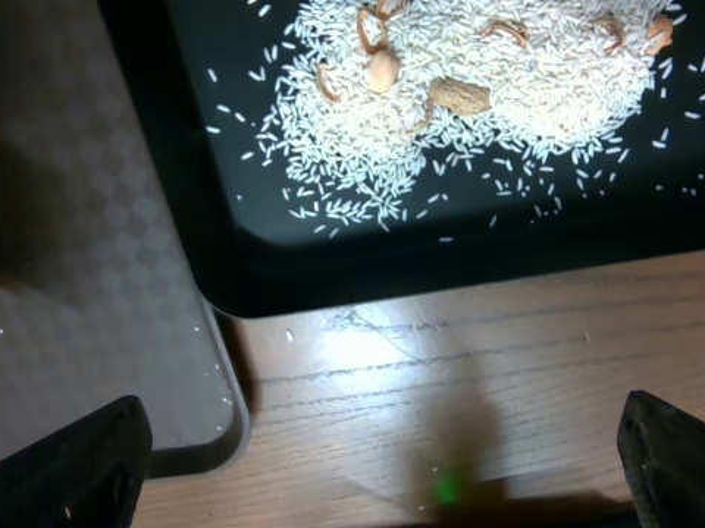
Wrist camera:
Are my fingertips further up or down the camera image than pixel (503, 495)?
The fingertips are further up in the camera image.

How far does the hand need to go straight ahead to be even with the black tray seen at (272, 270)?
About 16.2 cm.

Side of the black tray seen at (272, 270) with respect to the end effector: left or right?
For the black tray seen at (272, 270), it's left.

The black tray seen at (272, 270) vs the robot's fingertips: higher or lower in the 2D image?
In the 2D image, the black tray seen at (272, 270) appears higher than the robot's fingertips.

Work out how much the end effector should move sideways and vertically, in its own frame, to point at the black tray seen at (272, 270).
Move the gripper 5.7 cm to the left and 4.1 cm down.

